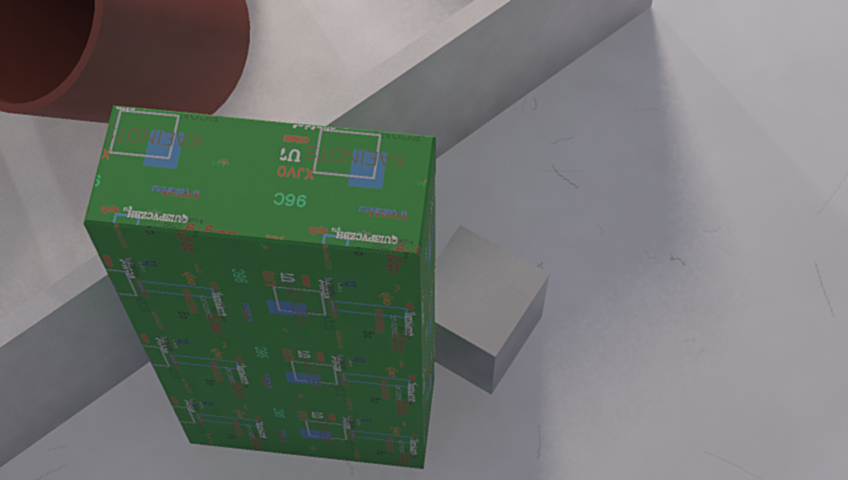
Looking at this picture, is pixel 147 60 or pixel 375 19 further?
pixel 375 19

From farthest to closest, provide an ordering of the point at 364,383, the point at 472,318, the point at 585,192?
the point at 585,192 > the point at 472,318 > the point at 364,383

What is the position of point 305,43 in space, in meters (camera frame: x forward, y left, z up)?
(0.571, 0.049, 0.081)

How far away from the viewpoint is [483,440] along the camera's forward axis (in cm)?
49.6

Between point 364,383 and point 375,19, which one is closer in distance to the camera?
point 364,383

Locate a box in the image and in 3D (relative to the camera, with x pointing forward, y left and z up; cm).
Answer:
(276,278), at (36.0, 3.8, -1.0)

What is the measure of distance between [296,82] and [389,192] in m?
0.227

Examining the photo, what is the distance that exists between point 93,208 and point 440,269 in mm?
168

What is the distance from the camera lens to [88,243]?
530 mm

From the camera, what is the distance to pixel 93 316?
0.458 metres

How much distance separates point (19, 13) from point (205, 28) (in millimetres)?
68

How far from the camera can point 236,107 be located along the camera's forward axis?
0.557 meters

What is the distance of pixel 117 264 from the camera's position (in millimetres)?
363

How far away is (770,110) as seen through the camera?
0.559 metres

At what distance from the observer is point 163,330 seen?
15.79 inches

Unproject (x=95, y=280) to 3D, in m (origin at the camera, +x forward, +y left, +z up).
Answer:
(0.443, 0.105, -0.013)

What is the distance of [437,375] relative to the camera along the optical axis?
508 mm

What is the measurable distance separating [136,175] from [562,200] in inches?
9.05
